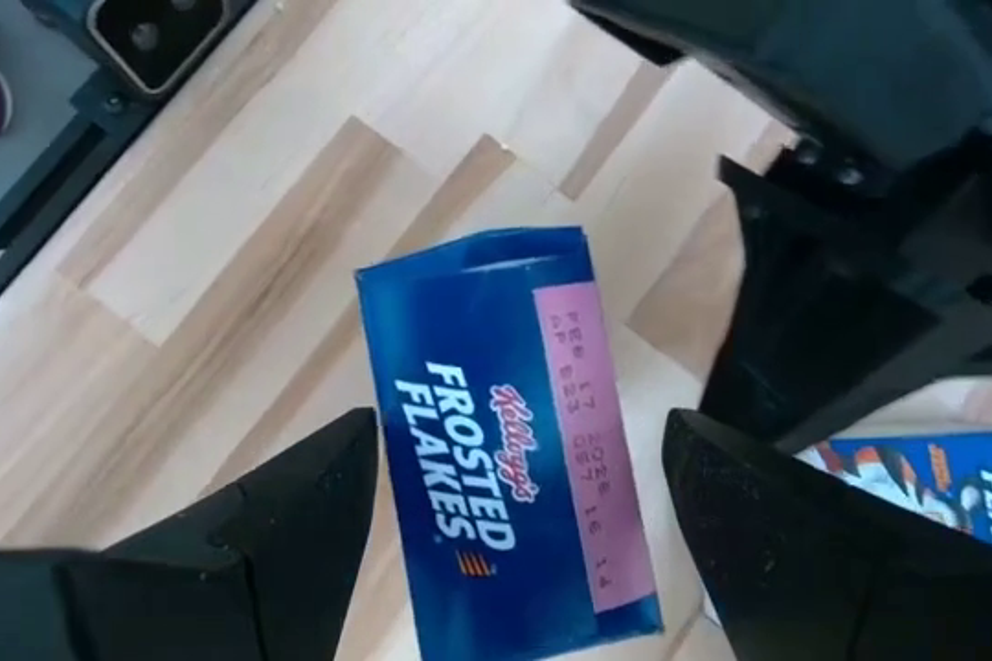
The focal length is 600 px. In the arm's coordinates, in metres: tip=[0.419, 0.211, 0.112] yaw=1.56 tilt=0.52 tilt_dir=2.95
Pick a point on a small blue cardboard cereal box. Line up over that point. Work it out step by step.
Small blue cardboard cereal box: at (531, 588)
Where the gripper would land: (522, 434)
Error right in the picture ~ -0.002 m
Error up in the picture ~ -0.023 m
Picture right, in the arm's axes = (cos(yaw), sin(yaw)) = (cos(1.56), sin(1.56)) = (0.011, 1.000)
Picture up, in the arm's axes = (-sin(yaw), cos(yaw)) = (-1.000, 0.011)
Move = error right * picture right + error up * picture up = -0.002 * (0.011, 1.000) + (-0.023) * (-1.000, 0.011) = (0.023, -0.002) m
Goal = tip + move = (0.419, 0.211) + (0.023, -0.002) = (0.442, 0.209) m
Length of the move = sqrt(0.023**2 + (-0.002)**2) = 0.023 m
Lined up before moving (within 0.02 m)? 0.023 >= 0.02, so no
